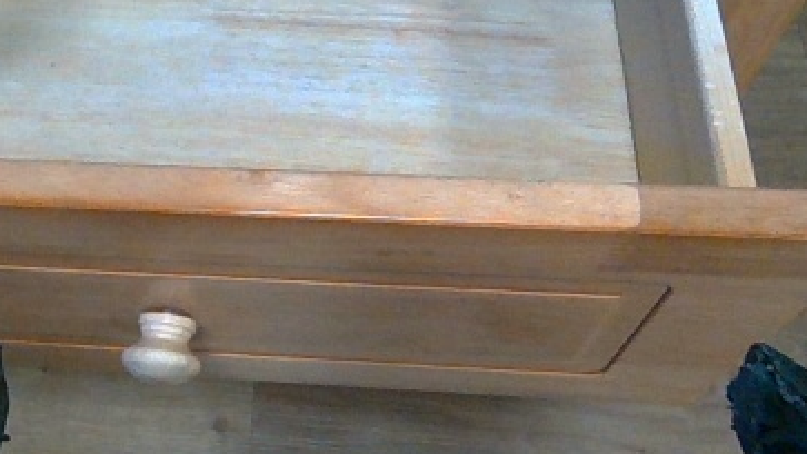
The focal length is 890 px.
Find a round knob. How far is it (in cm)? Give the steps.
Position in the image: (158, 357)
Opposite edges: (161, 312), (161, 381)
Size in pixels = 381 - 312 = 69 px
Physical size ≈ 2.1 cm
Distance from the camera = focal length × physical size / size in pixels = 890 × 2.1 / 69 = 27.1 cm
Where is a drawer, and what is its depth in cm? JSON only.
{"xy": [381, 110], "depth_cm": 35.9}
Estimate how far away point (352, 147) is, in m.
0.352
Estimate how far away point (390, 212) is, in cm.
21.6
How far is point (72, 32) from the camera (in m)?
0.388
